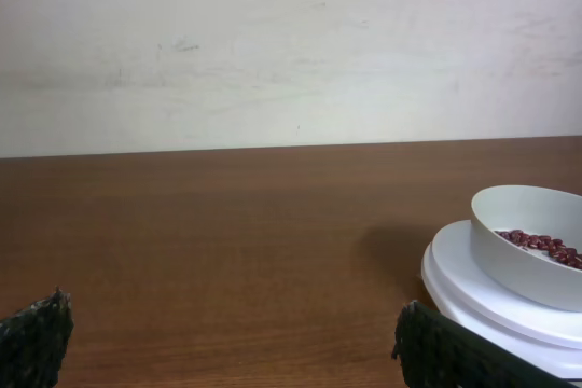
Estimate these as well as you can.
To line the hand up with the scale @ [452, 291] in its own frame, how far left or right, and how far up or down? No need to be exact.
right: 17 cm and down: 12 cm
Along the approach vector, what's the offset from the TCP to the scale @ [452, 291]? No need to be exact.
15 cm
